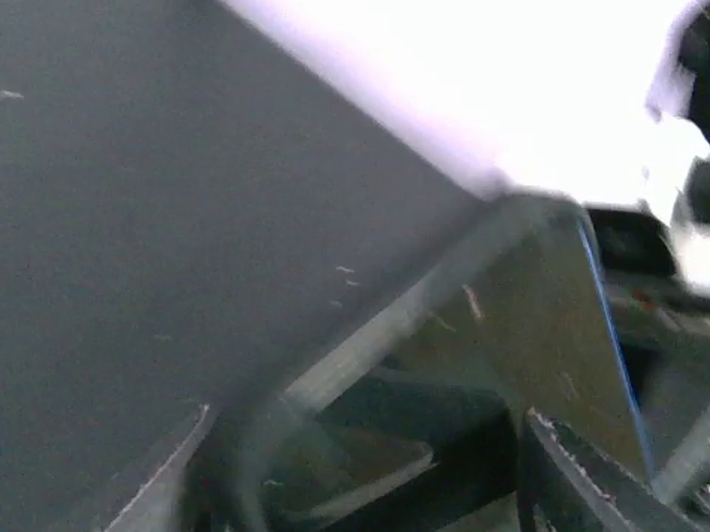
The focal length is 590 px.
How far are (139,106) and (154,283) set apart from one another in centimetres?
19.3

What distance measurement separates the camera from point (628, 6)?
0.550m

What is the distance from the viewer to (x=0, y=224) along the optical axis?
395mm

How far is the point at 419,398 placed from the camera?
0.273ft

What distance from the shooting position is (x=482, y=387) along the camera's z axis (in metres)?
0.088

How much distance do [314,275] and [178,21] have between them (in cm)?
34.7

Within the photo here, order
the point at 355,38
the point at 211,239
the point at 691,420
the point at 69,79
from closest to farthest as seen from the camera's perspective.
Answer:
1. the point at 691,420
2. the point at 211,239
3. the point at 69,79
4. the point at 355,38

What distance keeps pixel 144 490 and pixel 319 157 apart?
529 millimetres

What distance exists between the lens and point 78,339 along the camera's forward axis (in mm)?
369

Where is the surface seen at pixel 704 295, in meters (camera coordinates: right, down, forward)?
(0.098, 0.008, 0.161)

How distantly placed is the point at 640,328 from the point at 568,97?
0.521 metres

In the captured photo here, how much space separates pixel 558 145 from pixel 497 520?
614mm

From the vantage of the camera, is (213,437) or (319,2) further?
(319,2)

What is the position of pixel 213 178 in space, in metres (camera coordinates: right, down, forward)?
(-0.121, -0.075, 0.503)

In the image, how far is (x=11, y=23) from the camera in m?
0.521

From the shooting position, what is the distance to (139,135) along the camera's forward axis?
0.500m

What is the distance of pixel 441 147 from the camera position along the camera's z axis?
2.385 ft

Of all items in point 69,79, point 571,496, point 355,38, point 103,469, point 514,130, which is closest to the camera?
point 571,496

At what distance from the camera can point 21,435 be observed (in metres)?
0.324

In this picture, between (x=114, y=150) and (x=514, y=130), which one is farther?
(x=514, y=130)

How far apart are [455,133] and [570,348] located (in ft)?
2.112

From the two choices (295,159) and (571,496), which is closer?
(571,496)

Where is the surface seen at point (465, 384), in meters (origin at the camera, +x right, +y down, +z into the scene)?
(0.016, 0.017, 0.086)
